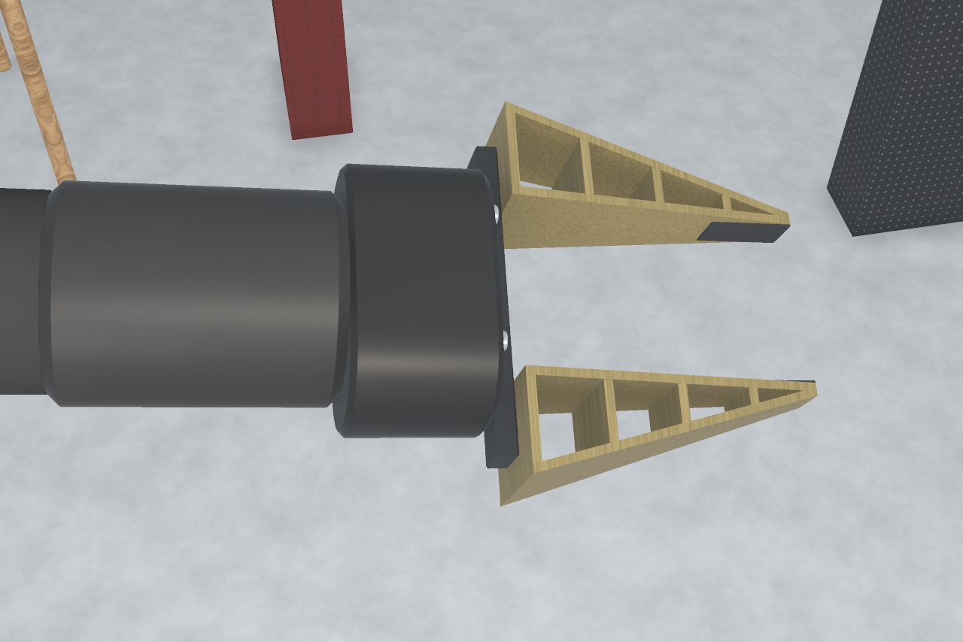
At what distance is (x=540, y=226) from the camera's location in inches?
13.66

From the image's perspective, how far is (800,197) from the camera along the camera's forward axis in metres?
2.00

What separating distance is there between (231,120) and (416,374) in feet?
6.16

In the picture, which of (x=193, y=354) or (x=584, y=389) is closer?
(x=193, y=354)

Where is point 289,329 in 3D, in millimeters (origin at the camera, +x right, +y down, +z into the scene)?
(-45, 2, 297)

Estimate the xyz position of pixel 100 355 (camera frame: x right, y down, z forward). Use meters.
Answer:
(-0.087, 0.008, 0.290)

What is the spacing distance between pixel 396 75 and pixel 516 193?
190.5cm

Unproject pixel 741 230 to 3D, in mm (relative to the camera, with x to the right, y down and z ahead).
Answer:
(73, -25, 356)

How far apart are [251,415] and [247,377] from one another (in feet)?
4.73

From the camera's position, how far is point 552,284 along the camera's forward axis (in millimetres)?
1876

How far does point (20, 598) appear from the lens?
1.53 metres

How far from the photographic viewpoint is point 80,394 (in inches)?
11.75

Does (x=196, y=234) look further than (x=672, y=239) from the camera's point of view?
No

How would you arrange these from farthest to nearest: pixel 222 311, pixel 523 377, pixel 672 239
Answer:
pixel 672 239 → pixel 523 377 → pixel 222 311

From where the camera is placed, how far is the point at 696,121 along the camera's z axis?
2.12 metres

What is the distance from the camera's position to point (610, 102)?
7.040ft

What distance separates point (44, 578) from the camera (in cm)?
155.2

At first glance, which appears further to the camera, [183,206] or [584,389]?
[584,389]

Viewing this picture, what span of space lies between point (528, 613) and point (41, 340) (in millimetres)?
1297

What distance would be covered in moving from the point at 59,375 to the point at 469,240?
101mm

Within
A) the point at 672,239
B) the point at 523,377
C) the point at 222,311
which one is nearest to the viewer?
the point at 222,311

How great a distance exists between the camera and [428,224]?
31.2cm

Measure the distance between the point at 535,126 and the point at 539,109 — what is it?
5.969ft
